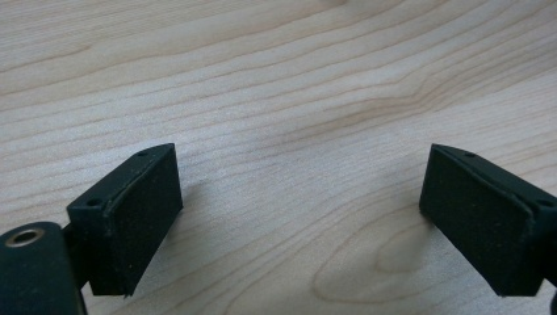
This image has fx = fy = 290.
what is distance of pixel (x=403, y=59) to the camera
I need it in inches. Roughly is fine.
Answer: 5 in
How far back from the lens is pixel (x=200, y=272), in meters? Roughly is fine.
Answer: 0.09 m
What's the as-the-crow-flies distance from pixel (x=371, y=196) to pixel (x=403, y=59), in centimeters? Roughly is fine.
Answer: 7 cm
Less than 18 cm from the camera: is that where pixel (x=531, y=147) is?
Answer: Yes
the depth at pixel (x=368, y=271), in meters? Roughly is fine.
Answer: 0.09 m
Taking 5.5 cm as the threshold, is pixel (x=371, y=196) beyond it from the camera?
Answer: Yes
